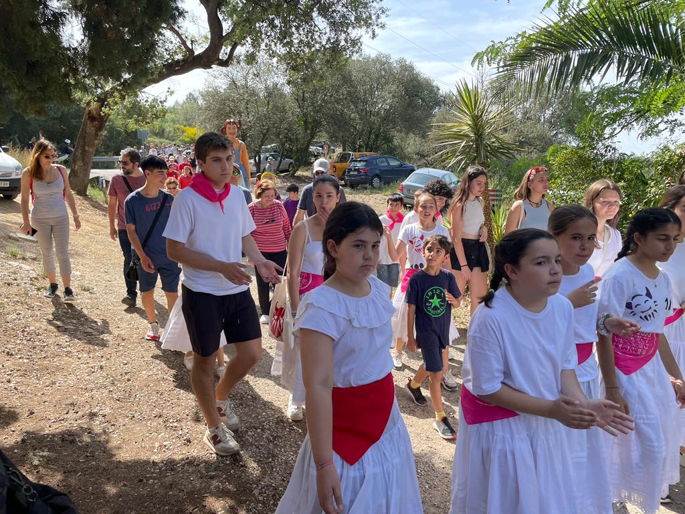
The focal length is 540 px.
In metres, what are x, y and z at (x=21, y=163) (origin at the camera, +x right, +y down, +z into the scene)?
(-9.42, -2.74, 15.88)

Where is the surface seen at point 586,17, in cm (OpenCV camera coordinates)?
(351, -343, 776)

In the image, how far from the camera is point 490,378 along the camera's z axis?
7.58ft

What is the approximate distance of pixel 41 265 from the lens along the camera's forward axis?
25.0 ft

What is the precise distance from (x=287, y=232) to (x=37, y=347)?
10.1 ft

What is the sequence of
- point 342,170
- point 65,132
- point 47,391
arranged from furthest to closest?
point 65,132 > point 342,170 > point 47,391

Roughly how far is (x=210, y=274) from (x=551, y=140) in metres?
29.8

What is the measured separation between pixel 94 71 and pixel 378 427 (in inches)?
122

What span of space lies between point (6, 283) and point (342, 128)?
30.4 m

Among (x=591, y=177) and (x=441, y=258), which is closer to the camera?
(x=441, y=258)

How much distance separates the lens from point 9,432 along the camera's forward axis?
12.1ft

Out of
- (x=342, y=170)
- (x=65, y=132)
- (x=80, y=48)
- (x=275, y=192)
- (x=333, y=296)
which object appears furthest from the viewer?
(x=65, y=132)

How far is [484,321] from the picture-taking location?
236 cm

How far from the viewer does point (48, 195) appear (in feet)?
20.4

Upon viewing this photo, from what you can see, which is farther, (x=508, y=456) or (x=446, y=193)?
(x=446, y=193)

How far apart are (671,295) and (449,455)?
1907mm

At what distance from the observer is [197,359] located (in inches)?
139

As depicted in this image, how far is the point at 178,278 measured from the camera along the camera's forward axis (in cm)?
555

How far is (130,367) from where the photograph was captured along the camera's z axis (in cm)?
495

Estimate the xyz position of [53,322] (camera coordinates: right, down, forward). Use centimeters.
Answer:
(-304, 69, 569)

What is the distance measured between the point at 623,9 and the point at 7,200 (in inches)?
510

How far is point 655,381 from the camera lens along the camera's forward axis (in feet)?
10.7

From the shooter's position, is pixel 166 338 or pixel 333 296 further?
pixel 166 338
